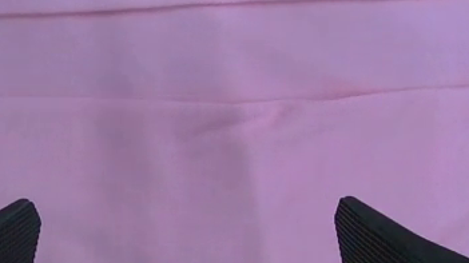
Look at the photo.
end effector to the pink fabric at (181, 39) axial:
11 centimetres
